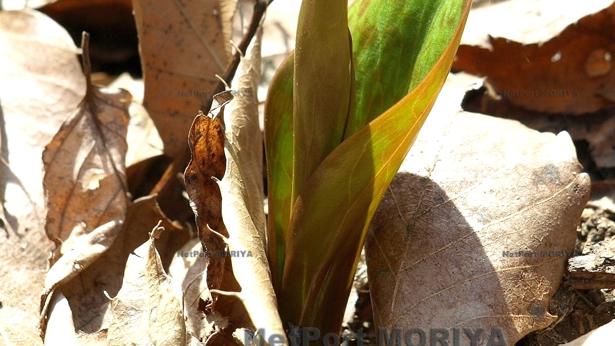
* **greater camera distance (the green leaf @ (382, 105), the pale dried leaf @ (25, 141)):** the pale dried leaf
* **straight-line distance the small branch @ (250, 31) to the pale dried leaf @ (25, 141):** 6.3 centimeters
